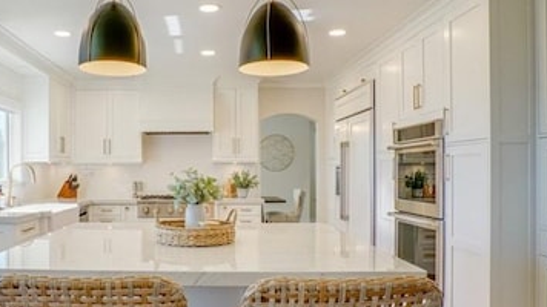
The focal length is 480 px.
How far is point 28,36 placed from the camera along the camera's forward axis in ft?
12.6

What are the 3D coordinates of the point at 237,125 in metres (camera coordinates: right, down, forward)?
(-0.47, -0.35, 5.97)

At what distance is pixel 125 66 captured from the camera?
2232 millimetres

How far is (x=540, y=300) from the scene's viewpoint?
115 inches

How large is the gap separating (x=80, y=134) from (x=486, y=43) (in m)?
4.53

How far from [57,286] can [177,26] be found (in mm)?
2957

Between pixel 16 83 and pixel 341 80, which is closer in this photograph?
pixel 16 83

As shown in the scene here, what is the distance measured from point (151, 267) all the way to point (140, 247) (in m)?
0.43

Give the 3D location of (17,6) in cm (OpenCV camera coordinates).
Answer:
(-181, -104, 316)

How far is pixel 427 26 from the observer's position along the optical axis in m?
3.65

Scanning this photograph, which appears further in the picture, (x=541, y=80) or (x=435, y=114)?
(x=435, y=114)

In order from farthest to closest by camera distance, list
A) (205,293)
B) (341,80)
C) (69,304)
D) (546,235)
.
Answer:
1. (341,80)
2. (546,235)
3. (205,293)
4. (69,304)

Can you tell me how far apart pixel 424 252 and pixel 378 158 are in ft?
3.84

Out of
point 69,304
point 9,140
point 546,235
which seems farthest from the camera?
point 9,140

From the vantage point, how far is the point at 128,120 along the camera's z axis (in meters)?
5.78

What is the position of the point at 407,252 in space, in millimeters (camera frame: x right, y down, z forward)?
(998, 761, 3840)

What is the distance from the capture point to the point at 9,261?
5.34 ft

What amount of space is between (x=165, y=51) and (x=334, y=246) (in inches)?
120

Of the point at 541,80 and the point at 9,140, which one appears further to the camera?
the point at 9,140

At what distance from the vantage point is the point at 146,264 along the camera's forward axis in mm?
1680

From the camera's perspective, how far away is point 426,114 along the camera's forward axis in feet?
11.9

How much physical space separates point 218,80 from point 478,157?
11.7ft

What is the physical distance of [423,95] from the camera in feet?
12.1
